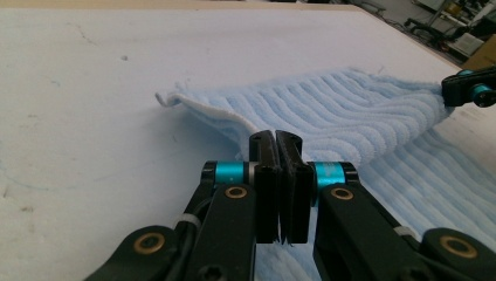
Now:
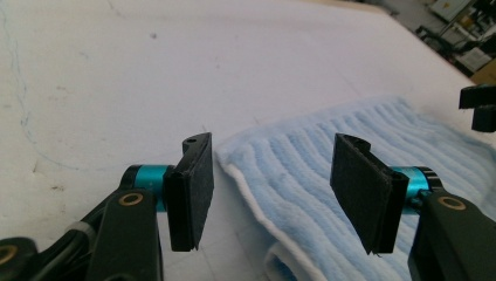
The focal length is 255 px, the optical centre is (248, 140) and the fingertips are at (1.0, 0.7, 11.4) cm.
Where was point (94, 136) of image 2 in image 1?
[64, 157]
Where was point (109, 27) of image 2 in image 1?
[80, 55]
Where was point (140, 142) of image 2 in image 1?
[111, 158]
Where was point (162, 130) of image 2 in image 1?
[132, 145]
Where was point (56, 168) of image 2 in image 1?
[26, 190]
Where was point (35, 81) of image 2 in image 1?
[6, 112]
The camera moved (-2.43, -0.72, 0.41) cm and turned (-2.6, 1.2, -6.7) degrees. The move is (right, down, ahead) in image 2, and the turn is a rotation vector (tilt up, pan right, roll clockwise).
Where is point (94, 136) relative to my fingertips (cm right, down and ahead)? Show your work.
In image 1: (64, 157)
Lens distortion: small
With the camera's turn undone = (64, 157) rotated by (2.6, -1.2, 6.7) degrees = (56, 123)
Disparity in x = 56 - 94 = -38 px
Pixels from centre = 56 - 248 = -192 px
Depth = (focal length × move right - pixels from centre × move ahead) / disparity = (255 × (-2.43) - (-192) × 0.41) / (-38) = (-619.65 - (-78.72)) / (-38) = -540.93 / (-38) = 14.2 cm
Right of the camera = (x - centre x) × depth / focal length = (94 - 248) × 14.2 / 255 = -8.6 cm
Down from the camera = (y - centre y) × depth / focal length = (136 - 140) × 14.2 / 255 = -0.2 cm
From the fingertips = (right, down, depth) - fingertips = (-8.6, -0.2, 14.2) - (1.0, 0.7, 11.4) = (-9.6, -0.9, 2.8) cm
Between the fingers? no
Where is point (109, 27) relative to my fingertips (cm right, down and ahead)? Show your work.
In image 1: (80, 55)
Lens distortion: small
With the camera's turn undone = (80, 55) rotated by (2.6, -1.2, 6.7) degrees = (81, 21)
Disparity in x = 81 - 109 = -28 px
Pixels from centre = 81 - 248 = -167 px
Depth = (focal length × move right - pixels from centre × move ahead) / disparity = (255 × (-2.43) - (-167) × 0.41) / (-28) = (-619.65 - (-68.47)) / (-28) = -551.18 / (-28) = 19.7 cm
Right of the camera ≈ -10.9 cm
Down from the camera ≈ -8.8 cm
From the fingertips = (right, down, depth) - fingertips = (-10.9, -8.8, 19.7) - (1.0, 0.7, 11.4) = (-11.9, -9.5, 8.3) cm
Between the fingers? no
